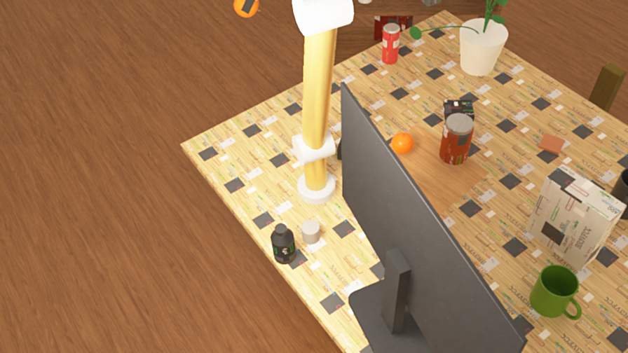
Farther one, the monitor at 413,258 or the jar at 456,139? jar
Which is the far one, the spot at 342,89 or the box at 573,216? box at 573,216
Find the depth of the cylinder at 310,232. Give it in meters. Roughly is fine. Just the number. 1.4
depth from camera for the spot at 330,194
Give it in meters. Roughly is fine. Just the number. 1.5
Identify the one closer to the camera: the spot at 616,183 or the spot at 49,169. spot at 616,183
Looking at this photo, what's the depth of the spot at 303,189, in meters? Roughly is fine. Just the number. 1.6
